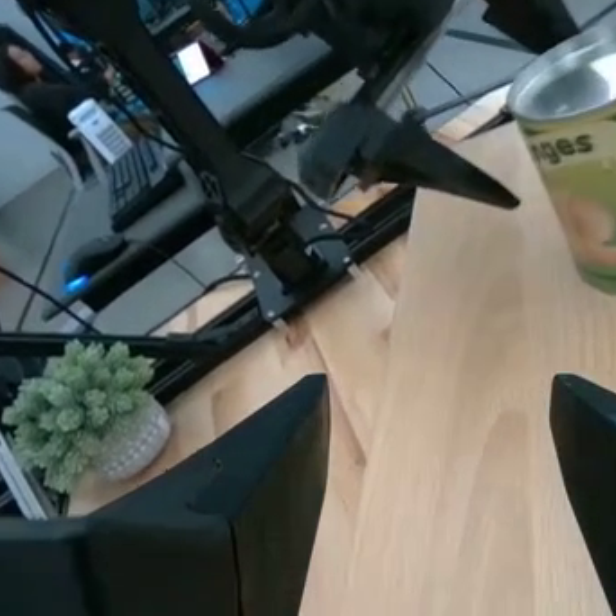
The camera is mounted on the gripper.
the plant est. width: 9.7 cm
